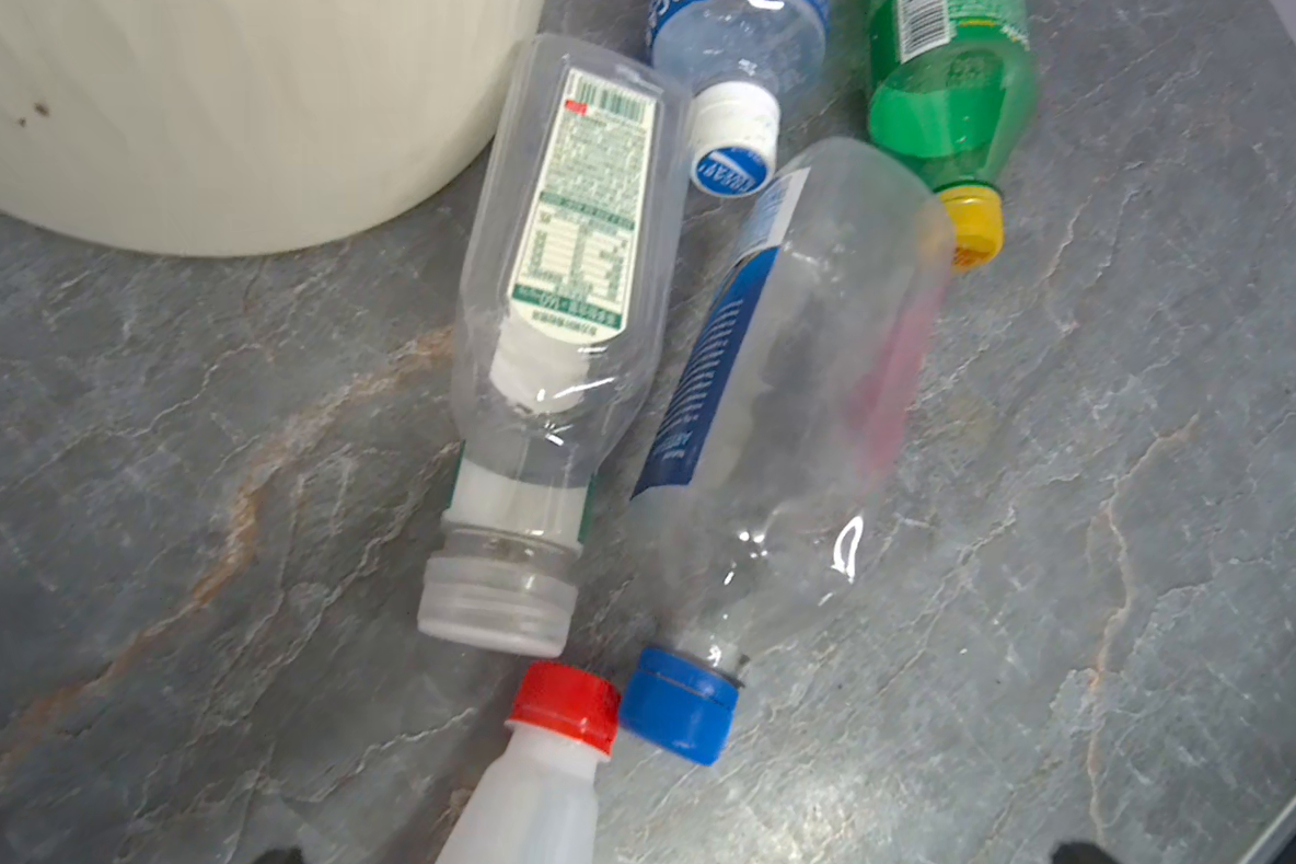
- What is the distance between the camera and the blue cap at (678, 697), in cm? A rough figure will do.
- 19 cm.
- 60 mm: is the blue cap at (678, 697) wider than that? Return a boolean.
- False
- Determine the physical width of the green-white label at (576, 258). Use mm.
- 30 mm.
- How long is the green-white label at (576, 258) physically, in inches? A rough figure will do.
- 3 in.
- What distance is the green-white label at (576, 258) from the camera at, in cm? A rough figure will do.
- 20 cm.
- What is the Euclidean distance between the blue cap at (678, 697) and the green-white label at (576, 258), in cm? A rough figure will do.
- 11 cm.
